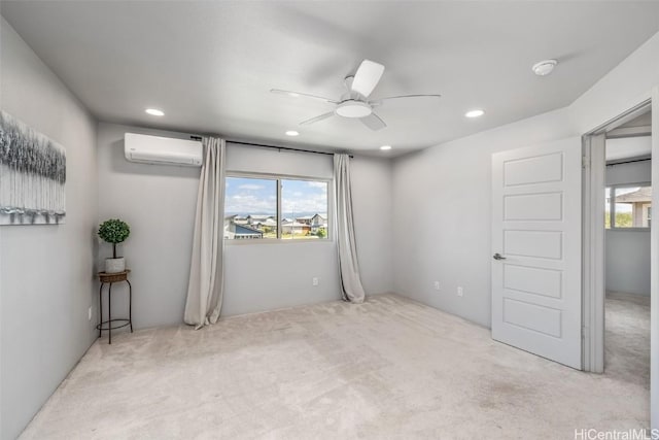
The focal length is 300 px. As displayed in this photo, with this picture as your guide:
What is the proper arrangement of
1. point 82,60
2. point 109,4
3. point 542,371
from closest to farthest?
point 109,4, point 82,60, point 542,371

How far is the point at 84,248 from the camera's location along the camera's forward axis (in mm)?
2877

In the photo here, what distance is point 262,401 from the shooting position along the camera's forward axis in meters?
2.12

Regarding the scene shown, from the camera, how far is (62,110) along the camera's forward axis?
2361 millimetres

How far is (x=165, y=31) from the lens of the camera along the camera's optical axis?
1759 millimetres

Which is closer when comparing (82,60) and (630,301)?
(82,60)

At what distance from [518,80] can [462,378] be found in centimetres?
243

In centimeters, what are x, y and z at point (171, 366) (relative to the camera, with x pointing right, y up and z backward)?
(-140, -129, -262)

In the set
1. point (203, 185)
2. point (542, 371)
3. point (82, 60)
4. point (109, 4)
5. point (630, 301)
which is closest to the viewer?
point (109, 4)

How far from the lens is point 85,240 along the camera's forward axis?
2906 mm

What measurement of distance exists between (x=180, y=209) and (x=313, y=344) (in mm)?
2327

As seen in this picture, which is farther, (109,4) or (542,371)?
(542,371)

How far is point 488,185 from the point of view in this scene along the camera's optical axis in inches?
142

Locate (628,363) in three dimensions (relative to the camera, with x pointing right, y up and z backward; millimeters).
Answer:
(2680, -1282, -2652)

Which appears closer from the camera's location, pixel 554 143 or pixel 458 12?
pixel 458 12

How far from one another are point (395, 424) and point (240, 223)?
10.4ft

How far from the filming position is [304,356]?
2830mm

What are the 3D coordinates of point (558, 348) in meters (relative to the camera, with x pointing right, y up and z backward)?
(2.07, -1.16, -2.68)

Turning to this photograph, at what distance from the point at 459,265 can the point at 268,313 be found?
2703 millimetres

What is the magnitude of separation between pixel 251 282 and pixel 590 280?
147 inches

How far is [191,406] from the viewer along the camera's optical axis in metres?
2.06

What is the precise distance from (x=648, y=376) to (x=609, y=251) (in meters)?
4.15

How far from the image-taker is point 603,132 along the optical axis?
252 centimetres
